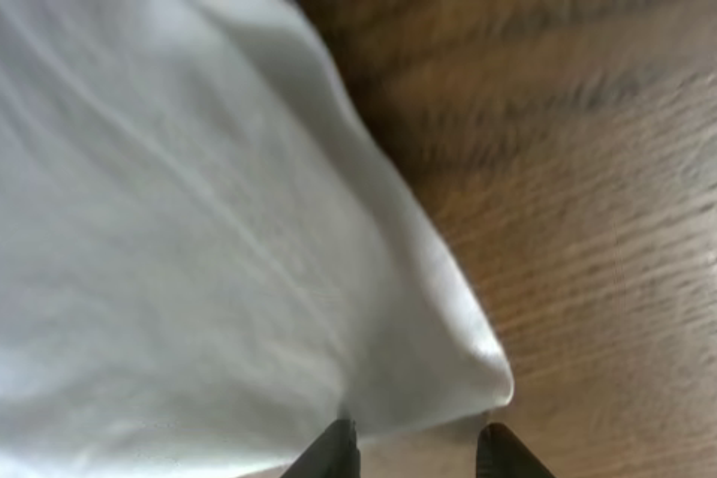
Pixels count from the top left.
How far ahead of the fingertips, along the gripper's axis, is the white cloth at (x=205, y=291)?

0.3 inches

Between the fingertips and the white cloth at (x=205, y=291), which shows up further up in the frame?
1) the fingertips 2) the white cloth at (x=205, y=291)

2) the white cloth at (x=205, y=291)

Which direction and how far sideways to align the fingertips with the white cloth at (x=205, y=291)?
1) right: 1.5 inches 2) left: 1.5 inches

2) left: 1.5 inches

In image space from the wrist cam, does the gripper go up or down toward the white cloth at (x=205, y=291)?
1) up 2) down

1) up

